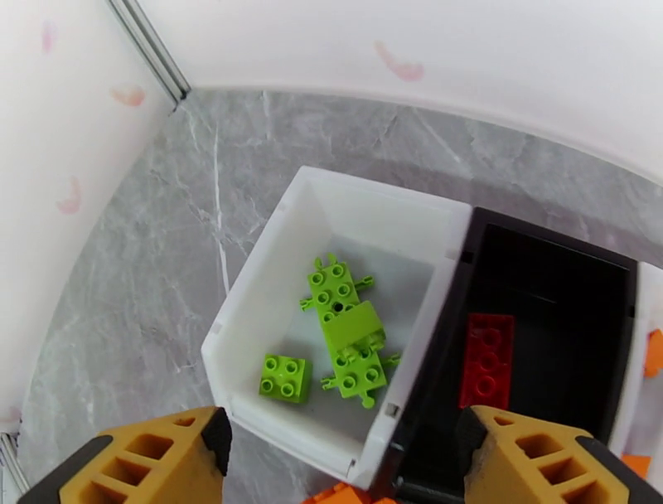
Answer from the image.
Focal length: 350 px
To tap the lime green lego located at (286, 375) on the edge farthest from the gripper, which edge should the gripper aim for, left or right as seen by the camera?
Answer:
Left.
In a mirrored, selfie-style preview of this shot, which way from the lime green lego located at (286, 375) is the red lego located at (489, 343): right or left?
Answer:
Left.
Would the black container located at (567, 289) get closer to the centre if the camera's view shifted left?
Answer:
No.
